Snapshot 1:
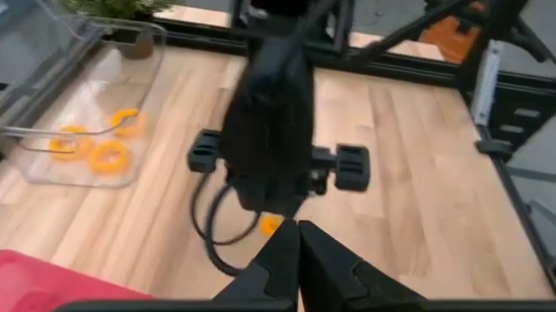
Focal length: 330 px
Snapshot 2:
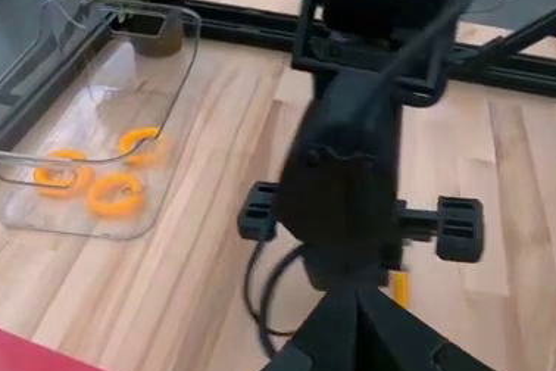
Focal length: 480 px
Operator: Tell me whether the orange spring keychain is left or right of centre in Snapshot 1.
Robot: left
